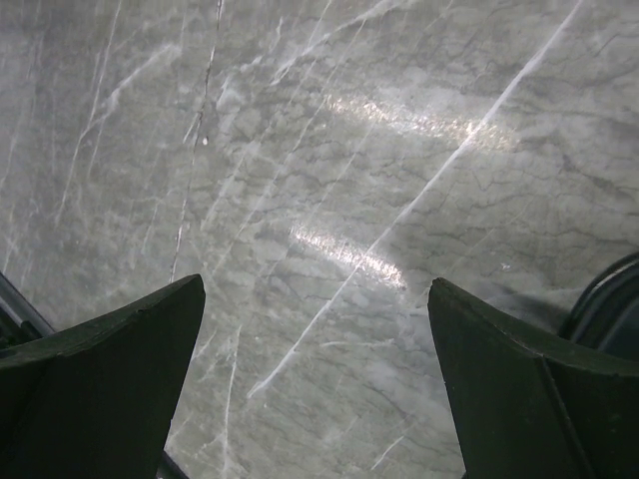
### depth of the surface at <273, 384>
24.8 centimetres.

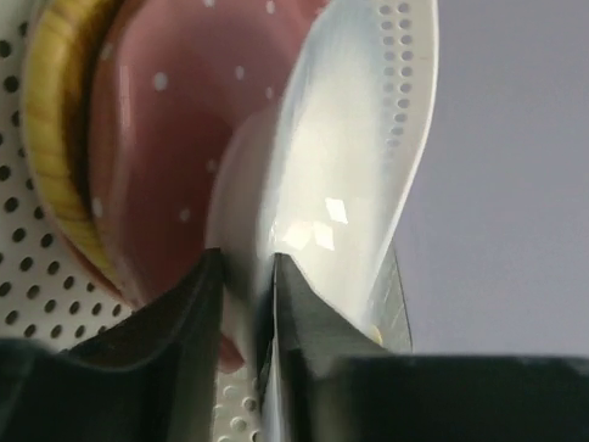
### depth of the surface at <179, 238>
18.2 centimetres.

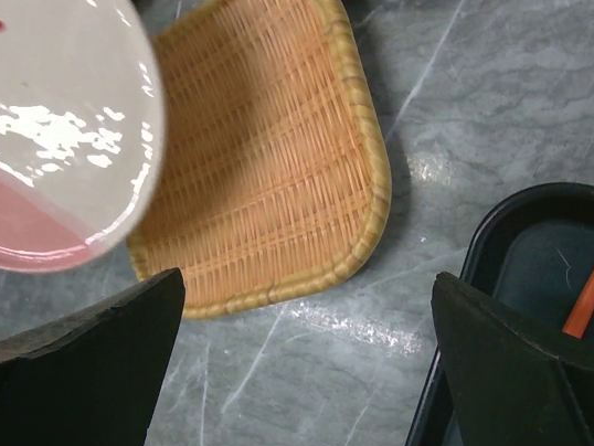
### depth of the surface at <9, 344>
8.6 centimetres.

